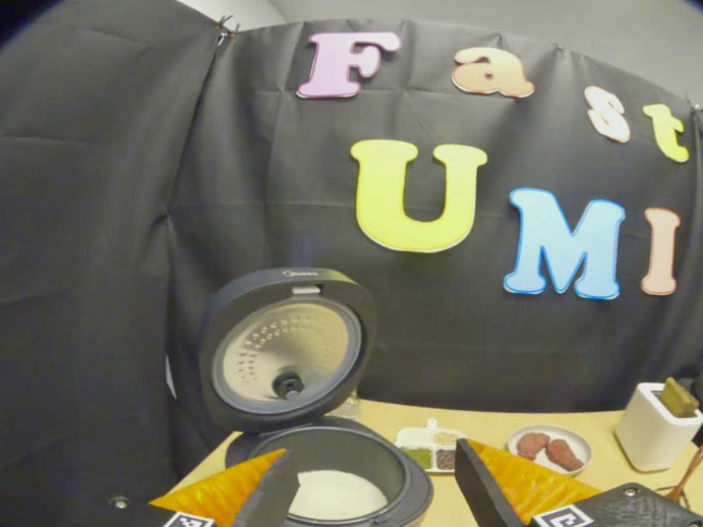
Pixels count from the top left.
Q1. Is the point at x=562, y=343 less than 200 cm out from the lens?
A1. Yes.

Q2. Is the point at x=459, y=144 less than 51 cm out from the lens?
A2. No.

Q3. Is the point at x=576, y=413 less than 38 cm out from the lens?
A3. No.

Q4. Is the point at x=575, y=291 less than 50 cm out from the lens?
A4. No.

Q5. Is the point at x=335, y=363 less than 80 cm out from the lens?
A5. Yes.

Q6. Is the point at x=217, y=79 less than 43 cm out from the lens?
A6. No.

